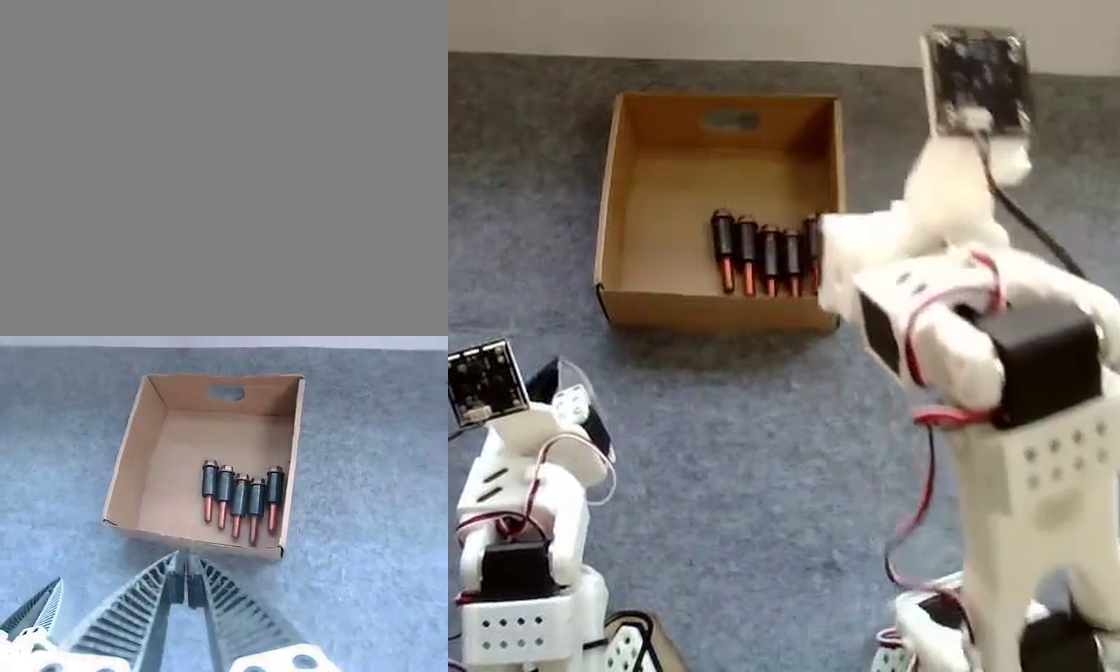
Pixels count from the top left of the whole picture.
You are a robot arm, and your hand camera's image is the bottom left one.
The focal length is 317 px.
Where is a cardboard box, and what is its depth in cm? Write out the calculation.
Location: (126, 476)
Edges: (192, 547), (214, 376)
Size in pixels = sqrt((214 - 192)^2 + (547 - 376)^2) = 172 px
Physical size ≈ 19.6 cm
Depth = focal length * physical size / size in pixels = 317 * 19.6 / 172 = 36.1 cm
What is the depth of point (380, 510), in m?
0.33
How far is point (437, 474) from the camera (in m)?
0.33
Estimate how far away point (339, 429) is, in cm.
37.2
